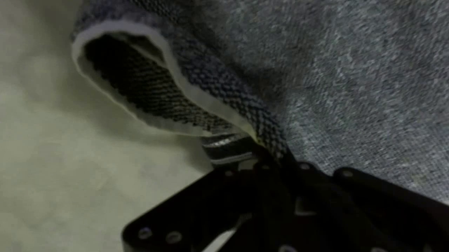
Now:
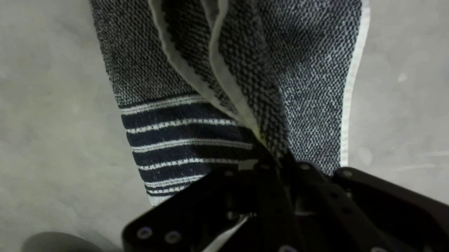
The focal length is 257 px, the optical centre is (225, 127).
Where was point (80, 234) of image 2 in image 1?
out of view
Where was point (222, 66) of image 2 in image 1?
moved
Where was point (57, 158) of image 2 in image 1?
hidden
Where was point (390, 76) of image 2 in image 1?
out of view
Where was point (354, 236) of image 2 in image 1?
on the gripper
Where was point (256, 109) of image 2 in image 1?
moved
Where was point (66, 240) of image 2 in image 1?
out of view
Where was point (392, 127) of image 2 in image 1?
out of view
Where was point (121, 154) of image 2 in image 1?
hidden
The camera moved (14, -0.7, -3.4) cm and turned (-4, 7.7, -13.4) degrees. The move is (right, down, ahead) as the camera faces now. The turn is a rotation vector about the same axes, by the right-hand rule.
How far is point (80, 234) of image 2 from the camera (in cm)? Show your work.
In image 1: out of view, so can't triangulate
Depth by eye: about 37.5 cm
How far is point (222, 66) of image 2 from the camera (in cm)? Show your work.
In image 1: it moved, so can't triangulate
Depth by eye: about 15.0 cm
